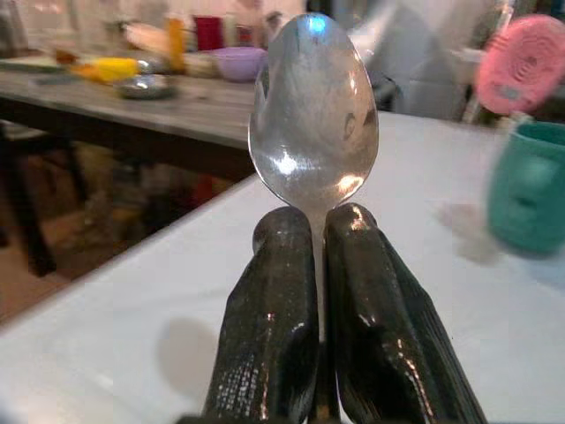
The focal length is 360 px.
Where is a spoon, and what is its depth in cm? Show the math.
Position in the image: (313, 110)
Edge pixels: (254, 166), (362, 184)
Size in the image = √((362 - 254)² + (184 - 166)²) = 109 px
Actual size ≈ 3.6 cm
Depth = focal length · actual size / size in the image = 360 · 3.6 / 109 = 11.9 cm
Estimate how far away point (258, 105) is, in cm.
12.2
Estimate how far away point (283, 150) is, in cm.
11.8
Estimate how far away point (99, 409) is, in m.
0.154
